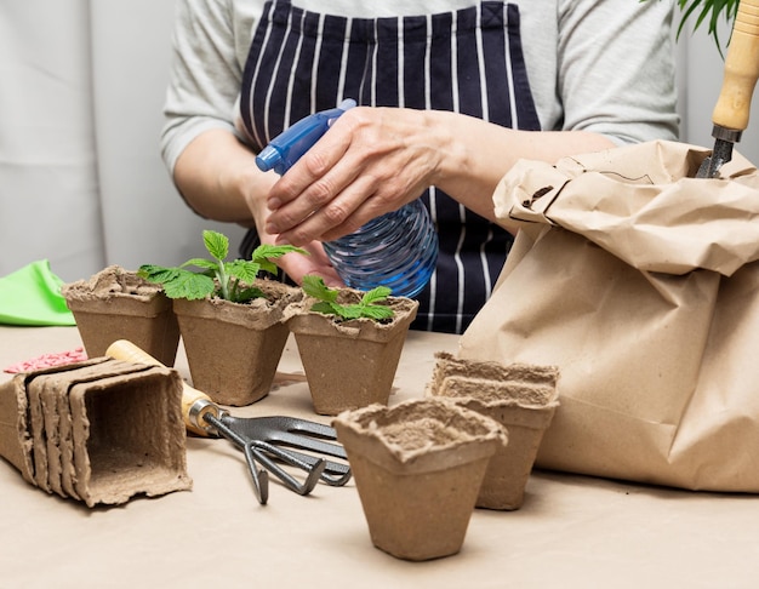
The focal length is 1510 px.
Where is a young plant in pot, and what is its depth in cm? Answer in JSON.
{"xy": [229, 318], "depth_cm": 96.4}
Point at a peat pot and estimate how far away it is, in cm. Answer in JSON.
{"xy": [418, 472], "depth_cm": 76.0}
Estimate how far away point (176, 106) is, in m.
1.426
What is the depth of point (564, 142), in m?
1.198
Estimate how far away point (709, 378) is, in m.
0.856
